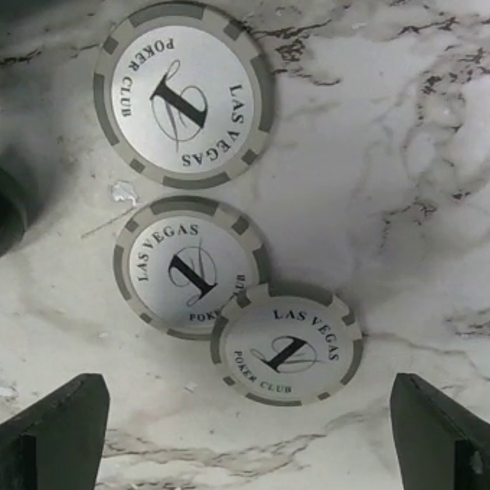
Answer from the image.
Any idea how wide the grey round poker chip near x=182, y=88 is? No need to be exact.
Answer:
About 40 millimeters across.
